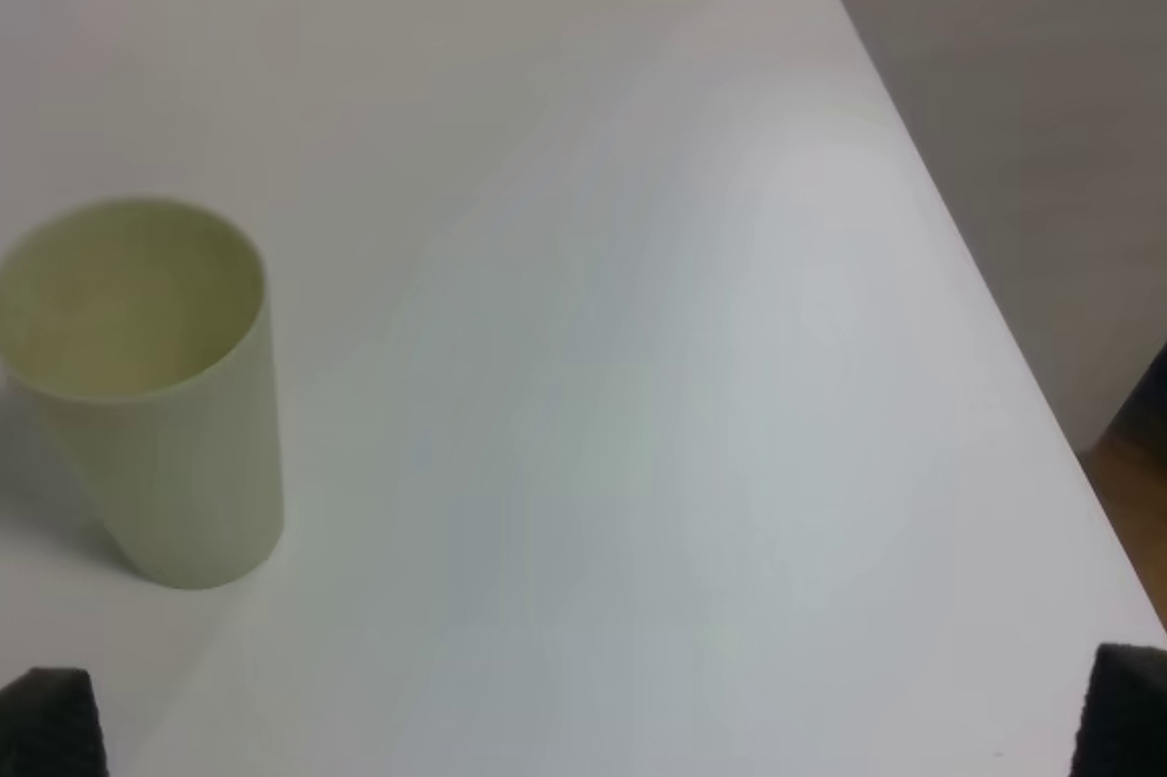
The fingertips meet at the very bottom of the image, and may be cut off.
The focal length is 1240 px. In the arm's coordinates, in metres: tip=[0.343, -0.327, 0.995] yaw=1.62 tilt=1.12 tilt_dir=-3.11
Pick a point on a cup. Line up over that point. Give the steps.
Cup: pixel (123, 317)
Spot straight below the gripper: below the picture
Error right in the picture ≈ -0.114 m
Error up in the picture ≈ 0.210 m
Picture right, in the arm's axes = (cos(yaw), sin(yaw)) = (cos(1.62), sin(1.62)) = (-0.049, 0.999)
Picture up, in the arm's axes = (-sin(yaw), cos(yaw)) = (-0.999, -0.049)
Move = error right × picture right + error up × picture up = -0.114 × (-0.049, 0.999) + 0.210 × (-0.999, -0.049) = (-0.204, -0.124) m
Target = tip + move = (0.343, -0.327) + (-0.204, -0.124) = (0.139, -0.451) m
Length of the move = √((-0.204)² + (-0.124)²) = 0.239 m
Lined up before moving (within 0.02 m)? 0.239 ≥ 0.02, so no
